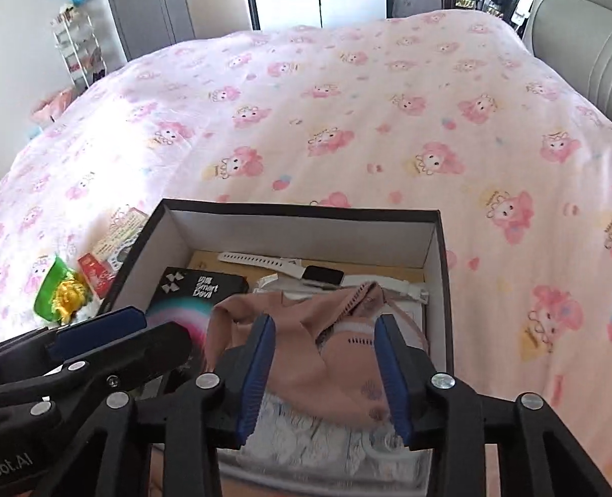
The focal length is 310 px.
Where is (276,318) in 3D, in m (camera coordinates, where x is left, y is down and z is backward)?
(0.026, 0.062, -0.269)

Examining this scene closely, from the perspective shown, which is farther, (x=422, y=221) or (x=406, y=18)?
(x=406, y=18)

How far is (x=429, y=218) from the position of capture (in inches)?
10.70

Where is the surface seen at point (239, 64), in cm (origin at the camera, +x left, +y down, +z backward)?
(19.7, -52.3, -76.2)

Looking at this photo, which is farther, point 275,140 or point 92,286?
point 275,140

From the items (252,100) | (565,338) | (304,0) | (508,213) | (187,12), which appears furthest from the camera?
(187,12)

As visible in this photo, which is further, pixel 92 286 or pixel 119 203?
pixel 119 203

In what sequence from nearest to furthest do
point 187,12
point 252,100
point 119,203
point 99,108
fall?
point 119,203
point 252,100
point 99,108
point 187,12

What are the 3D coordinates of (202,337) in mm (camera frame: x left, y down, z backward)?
(102, 87, -283)

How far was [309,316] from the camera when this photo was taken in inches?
10.66

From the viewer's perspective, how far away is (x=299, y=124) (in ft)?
1.807

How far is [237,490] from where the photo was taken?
227 mm

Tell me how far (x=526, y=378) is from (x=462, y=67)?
673 millimetres

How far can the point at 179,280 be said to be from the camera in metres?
0.327

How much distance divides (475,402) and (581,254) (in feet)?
1.102

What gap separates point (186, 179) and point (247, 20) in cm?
174.8

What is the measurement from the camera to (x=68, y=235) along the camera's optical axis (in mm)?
448

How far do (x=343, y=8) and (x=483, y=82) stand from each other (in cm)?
139.6

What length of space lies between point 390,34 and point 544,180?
2.473 ft

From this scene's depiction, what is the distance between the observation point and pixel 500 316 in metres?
0.277

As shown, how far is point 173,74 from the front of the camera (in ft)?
2.638

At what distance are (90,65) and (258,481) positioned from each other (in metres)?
2.812

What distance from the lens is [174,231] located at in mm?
345
